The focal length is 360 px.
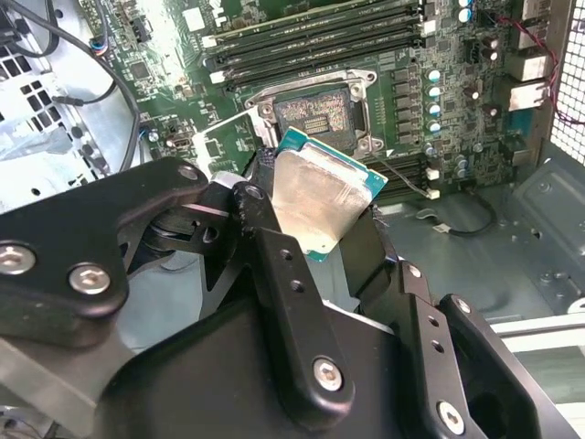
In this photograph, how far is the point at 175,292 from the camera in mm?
311

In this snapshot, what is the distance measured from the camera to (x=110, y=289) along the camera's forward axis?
0.198 ft

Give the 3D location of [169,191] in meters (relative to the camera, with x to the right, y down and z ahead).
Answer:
(-0.031, -0.007, 0.092)

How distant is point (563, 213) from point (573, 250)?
2.7cm

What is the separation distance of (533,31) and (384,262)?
0.724 feet

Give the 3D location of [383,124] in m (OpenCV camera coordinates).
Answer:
(0.075, -0.075, 0.292)

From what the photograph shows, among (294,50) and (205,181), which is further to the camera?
(294,50)

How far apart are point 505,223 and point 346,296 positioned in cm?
13.8

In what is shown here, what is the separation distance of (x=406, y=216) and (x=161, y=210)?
0.275 meters

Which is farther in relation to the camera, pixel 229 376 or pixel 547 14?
pixel 547 14

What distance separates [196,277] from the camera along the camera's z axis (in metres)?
0.321

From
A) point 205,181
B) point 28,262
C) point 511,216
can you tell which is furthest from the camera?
point 511,216

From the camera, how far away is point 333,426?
0.198ft

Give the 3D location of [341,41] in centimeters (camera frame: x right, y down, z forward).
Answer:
(3.6, -12.5, 25.6)

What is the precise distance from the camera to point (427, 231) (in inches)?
11.98

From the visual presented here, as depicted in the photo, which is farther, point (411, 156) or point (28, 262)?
point (411, 156)

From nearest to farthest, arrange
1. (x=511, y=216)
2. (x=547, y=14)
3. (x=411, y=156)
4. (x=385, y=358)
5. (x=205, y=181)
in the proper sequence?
(x=385, y=358), (x=205, y=181), (x=547, y=14), (x=511, y=216), (x=411, y=156)

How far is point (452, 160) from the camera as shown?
30.9cm

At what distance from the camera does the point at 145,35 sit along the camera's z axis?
25.8 cm

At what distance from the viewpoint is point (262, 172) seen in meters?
0.131

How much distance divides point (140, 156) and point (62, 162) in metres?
0.102

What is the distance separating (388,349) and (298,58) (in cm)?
23.2

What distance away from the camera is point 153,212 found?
0.086m
